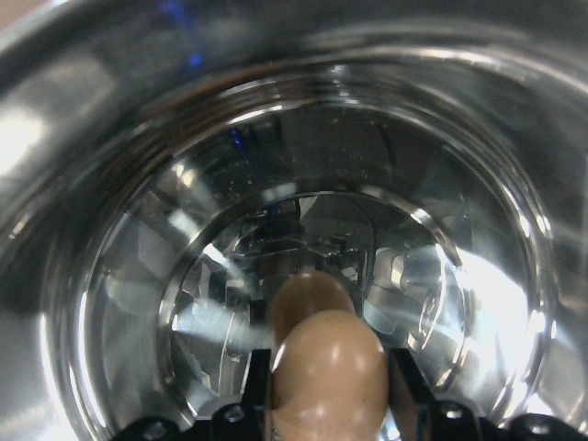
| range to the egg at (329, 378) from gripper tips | 1.1 inches |
